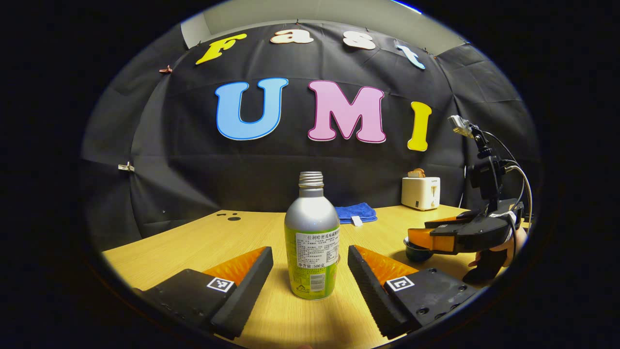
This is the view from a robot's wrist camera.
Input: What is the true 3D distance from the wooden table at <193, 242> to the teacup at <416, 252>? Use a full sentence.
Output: As the crow flies, the wooden table at <193, 242> to the teacup at <416, 252> is 50.5 cm.
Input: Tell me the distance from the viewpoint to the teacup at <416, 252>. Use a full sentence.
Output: The distance from the camera to the teacup at <416, 252> comes out to 19.4 cm.
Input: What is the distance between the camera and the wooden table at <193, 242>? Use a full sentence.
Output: The wooden table at <193, 242> sits 28.7 cm from the camera.
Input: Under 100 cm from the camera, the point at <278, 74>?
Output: Yes
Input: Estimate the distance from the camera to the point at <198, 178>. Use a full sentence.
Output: As far as I can tell, the point at <198, 178> is 57.6 cm from the camera.
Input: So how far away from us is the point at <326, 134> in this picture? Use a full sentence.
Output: Measured from the camera, the point at <326, 134> is 59.4 cm away.
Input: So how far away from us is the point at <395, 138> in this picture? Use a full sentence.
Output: The distance between the lens and the point at <395, 138> is 62.7 cm.
